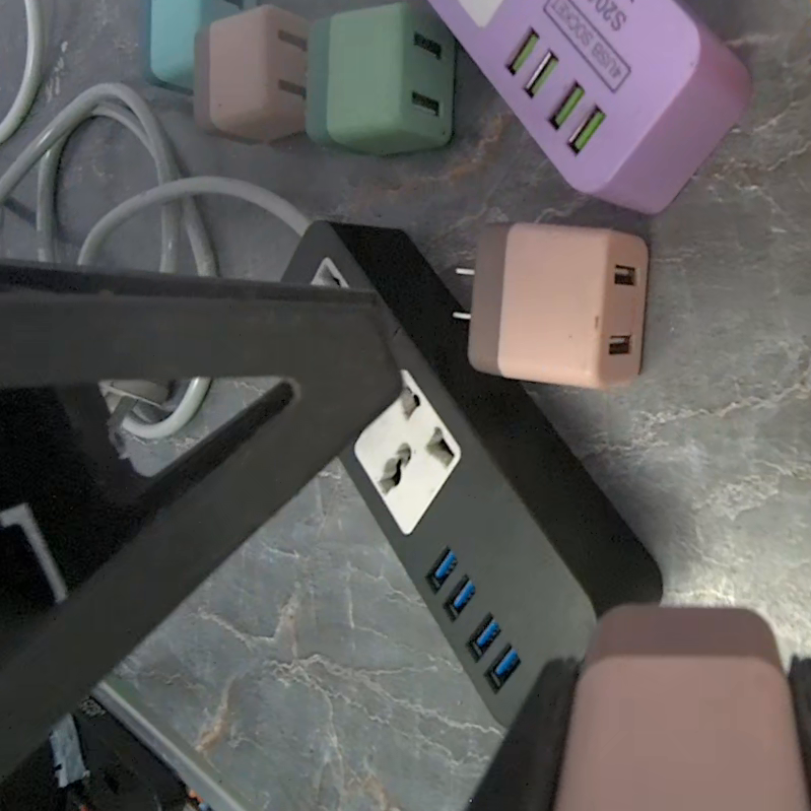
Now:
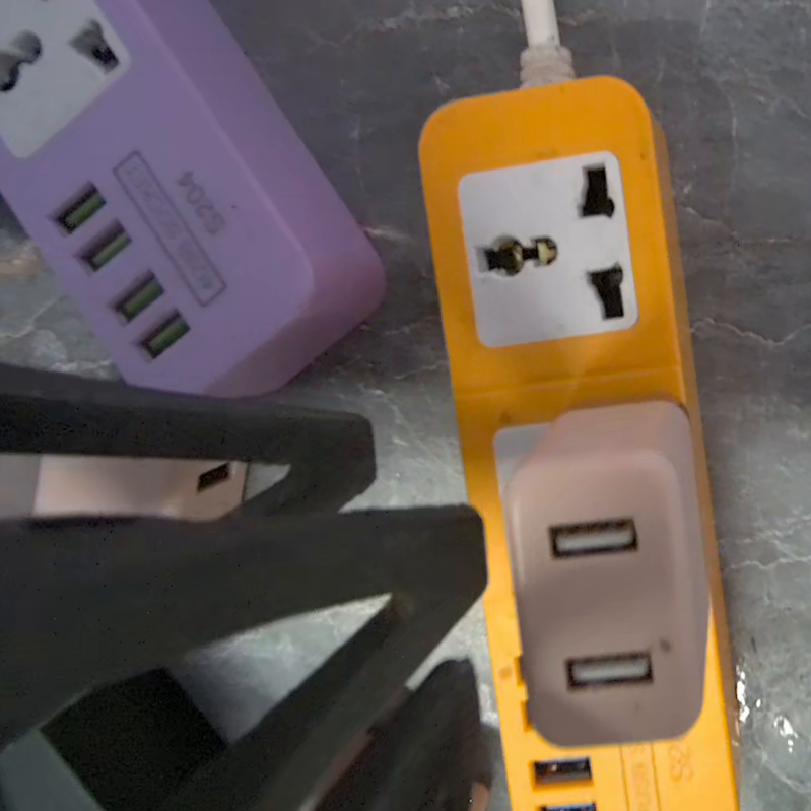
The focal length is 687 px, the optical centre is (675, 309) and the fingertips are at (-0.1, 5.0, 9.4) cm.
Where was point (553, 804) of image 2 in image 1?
out of view
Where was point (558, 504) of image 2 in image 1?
out of view
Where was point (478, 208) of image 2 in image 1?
out of view
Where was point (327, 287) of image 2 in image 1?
[708, 57]
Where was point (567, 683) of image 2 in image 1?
out of view
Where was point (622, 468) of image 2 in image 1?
out of view
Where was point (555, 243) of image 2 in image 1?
out of view
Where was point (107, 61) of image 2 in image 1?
out of view
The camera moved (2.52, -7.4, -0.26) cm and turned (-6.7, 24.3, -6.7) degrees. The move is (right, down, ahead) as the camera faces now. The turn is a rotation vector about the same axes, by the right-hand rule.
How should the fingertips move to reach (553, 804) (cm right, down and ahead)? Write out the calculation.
In image 1: out of view, so can't triangulate
Depth ≈ 14.6 cm
Right of the camera ≈ -2.6 cm
Down from the camera ≈ 9.9 cm
From the fingertips = (right, down, depth) - fingertips = (-2.6, 9.9, 14.6) - (-0.1, 5.0, 9.4) = (-2.5, 4.9, 5.2) cm
Between the fingers? no
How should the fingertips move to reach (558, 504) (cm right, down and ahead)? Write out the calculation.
In image 1: out of view, so can't triangulate
Depth ≈ 9.7 cm
Right of the camera = (x - centre x) · depth / focal length = (558 - 675) · 9.7 / 687 = -1.7 cm
Down from the camera = (y - centre y) · depth / focal length = (504 - 309) · 9.7 / 687 = 2.8 cm
From the fingertips = (right, down, depth) - fingertips = (-1.7, 2.8, 9.7) - (-0.1, 5.0, 9.4) = (-1.6, -2.2, 0.3) cm
Between the fingers? no
